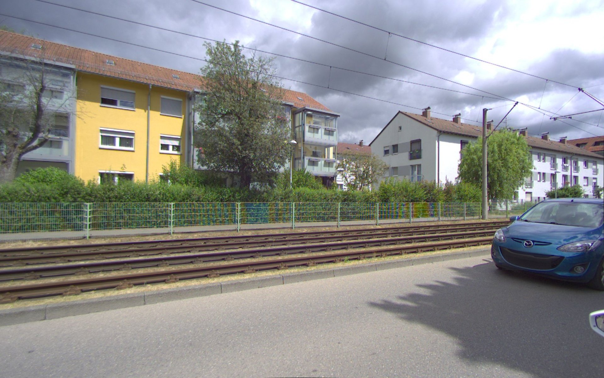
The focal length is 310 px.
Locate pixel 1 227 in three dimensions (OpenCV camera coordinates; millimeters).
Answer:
(-10514, 1221, 10735)

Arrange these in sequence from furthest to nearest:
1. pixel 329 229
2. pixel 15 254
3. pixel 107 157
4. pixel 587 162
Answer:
1. pixel 587 162
2. pixel 107 157
3. pixel 329 229
4. pixel 15 254

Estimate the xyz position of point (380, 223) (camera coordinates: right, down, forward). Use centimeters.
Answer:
(396, 160, 1613)

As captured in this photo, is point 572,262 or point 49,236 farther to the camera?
point 49,236

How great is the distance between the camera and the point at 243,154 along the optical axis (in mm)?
15285

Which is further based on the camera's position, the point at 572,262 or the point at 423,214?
the point at 423,214

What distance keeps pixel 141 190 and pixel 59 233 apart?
3436mm

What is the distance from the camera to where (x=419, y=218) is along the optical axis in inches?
724

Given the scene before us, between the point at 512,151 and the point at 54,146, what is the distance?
3565 cm

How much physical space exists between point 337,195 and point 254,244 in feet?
29.2

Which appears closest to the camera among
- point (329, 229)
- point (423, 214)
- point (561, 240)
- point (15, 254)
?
point (561, 240)

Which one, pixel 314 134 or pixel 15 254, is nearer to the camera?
pixel 15 254

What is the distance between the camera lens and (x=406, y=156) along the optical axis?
37691mm

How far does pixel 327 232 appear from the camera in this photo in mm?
12773

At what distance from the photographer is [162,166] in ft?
62.1

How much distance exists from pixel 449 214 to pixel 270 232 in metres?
12.8

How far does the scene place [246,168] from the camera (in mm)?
14991

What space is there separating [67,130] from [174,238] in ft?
41.2

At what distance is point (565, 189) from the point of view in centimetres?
4016

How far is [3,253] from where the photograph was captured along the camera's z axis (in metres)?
7.81

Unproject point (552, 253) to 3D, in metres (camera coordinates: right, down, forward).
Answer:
(4.38, 1.06, 5.47)

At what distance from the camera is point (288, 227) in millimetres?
13246

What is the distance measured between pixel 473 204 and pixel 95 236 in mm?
24208
